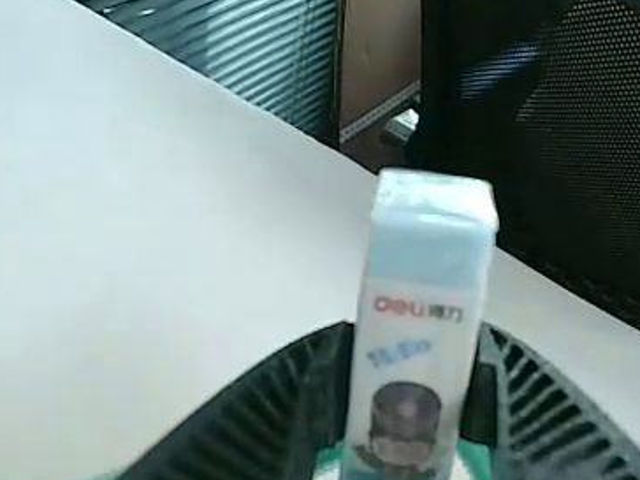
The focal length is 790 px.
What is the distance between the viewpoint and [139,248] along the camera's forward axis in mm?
439

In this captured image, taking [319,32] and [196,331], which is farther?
[319,32]

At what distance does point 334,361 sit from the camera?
0.123 metres

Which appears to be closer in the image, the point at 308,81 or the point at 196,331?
the point at 196,331

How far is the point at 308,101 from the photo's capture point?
1.317 meters

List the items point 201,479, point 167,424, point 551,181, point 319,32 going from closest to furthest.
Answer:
point 201,479 → point 167,424 → point 551,181 → point 319,32

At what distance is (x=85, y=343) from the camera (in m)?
0.392

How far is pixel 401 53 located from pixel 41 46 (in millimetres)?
871

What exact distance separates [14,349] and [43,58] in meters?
0.230

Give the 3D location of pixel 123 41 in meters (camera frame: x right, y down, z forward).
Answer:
(-0.134, -0.138, 0.572)

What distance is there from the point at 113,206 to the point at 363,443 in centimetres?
35.5

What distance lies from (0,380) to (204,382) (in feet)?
0.282

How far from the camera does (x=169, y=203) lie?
0.467 metres

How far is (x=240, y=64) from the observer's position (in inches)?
44.93

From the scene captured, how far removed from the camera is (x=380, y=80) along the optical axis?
53.18 inches

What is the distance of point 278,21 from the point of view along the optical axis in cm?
116.9

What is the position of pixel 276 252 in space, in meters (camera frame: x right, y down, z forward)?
(-0.024, 0.007, 0.451)
